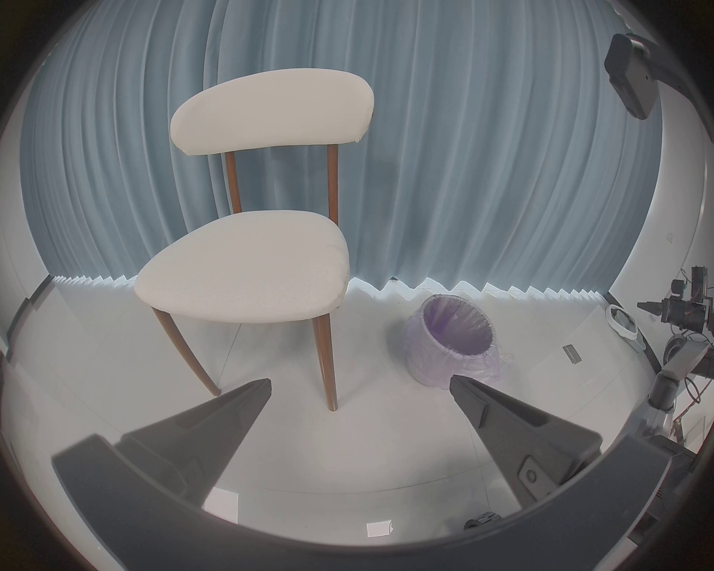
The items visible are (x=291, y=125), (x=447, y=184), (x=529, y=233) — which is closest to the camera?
(x=291, y=125)

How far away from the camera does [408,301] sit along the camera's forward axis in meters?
0.88

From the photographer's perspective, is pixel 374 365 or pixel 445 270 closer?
pixel 374 365

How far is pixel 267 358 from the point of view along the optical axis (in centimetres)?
60.5

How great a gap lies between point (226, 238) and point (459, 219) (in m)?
0.83

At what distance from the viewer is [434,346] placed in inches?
17.00

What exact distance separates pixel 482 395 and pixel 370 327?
694 mm

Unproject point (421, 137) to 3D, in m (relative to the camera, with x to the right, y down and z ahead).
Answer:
(0.224, -0.512, 0.542)

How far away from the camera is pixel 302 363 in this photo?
0.61 metres

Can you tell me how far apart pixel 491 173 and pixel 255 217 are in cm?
80.8

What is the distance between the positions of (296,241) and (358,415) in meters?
0.49

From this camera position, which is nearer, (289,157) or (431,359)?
(431,359)

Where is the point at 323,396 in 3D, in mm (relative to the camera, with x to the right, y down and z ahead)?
(-101, 335, 529)

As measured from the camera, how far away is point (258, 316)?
21.9 centimetres

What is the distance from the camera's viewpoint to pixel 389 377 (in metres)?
0.59

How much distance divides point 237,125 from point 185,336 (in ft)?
2.49

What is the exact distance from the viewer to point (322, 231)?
0.38 meters

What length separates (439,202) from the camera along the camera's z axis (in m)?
0.62

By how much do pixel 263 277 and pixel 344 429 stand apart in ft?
1.53

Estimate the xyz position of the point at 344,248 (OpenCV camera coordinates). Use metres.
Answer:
(-0.022, -0.068, 0.345)

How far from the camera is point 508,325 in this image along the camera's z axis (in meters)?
0.80

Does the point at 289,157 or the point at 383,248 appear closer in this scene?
the point at 289,157

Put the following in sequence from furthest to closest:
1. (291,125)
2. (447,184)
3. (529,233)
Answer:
1. (529,233)
2. (447,184)
3. (291,125)
